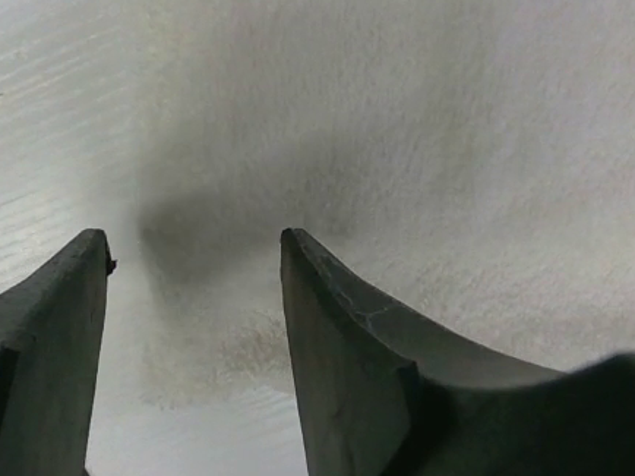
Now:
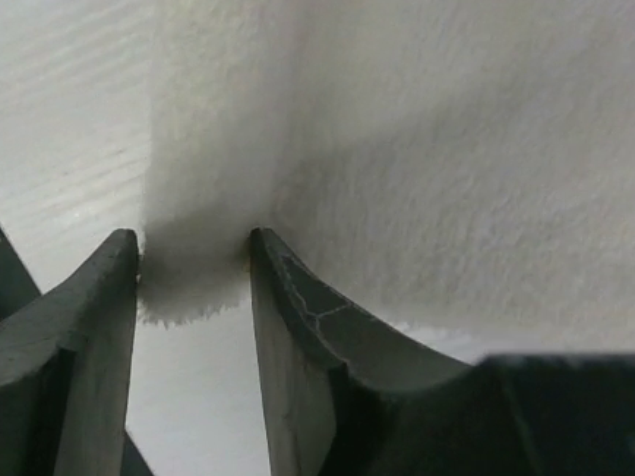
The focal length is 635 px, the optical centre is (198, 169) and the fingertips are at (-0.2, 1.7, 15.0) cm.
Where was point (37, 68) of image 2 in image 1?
[31, 166]
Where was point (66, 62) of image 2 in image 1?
[60, 161]
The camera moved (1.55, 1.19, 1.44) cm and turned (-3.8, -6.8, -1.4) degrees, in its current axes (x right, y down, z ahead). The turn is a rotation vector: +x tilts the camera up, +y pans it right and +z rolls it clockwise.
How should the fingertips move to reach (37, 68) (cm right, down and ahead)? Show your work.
Same point in image 1: (31, 166)
Lens distortion: small
Without the rotation = (31, 166) rotated by (3.8, 6.8, 1.4) degrees = (110, 121)
Shift in x = 110 - 37 = 73 px
Pixels from centre = 110 - 198 = -88 px
Depth = (focal length · move right - pixels from centre · move ahead) / shift = (635 · 1.55 - (-88) · 1.44) / 73 = (984.25 - (-126.72)) / 73 = 1110.97 / 73 = 15.2 cm
Right of the camera = (x - centre x) · depth / focal length = (37 - 198) · 15.2 / 635 = -3.9 cm
Down from the camera = (y - centre y) · depth / focal length = (68 - 169) · 15.2 / 635 = -2.4 cm
Offset = (right, down, depth) - fingertips = (-3.9, -2.4, 15.2) - (-0.2, 1.7, 15.0) = (-3.7, -4.1, 0.2) cm
Would closing now pinch that exact spot? no
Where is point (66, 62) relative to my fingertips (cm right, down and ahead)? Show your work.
Same point in image 1: (60, 161)
Lens distortion: small
Without the rotation = (60, 161) rotated by (3.8, 6.8, 1.4) degrees = (138, 117)
Shift in x = 138 - 66 = 72 px
Pixels from centre = 138 - 198 = -60 px
Depth = (focal length · move right - pixels from centre · move ahead) / shift = (635 · 1.55 - (-60) · 1.44) / 72 = (984.25 - (-86.4)) / 72 = 1070.65 / 72 = 14.9 cm
Right of the camera = (x - centre x) · depth / focal length = (66 - 198) · 14.9 / 635 = -3.1 cm
Down from the camera = (y - centre y) · depth / focal length = (62 - 169) · 14.9 / 635 = -2.5 cm
Offset = (right, down, depth) - fingertips = (-3.1, -2.5, 14.9) - (-0.2, 1.7, 15.0) = (-2.9, -4.2, -0.1) cm
Would closing now pinch that exact spot? no
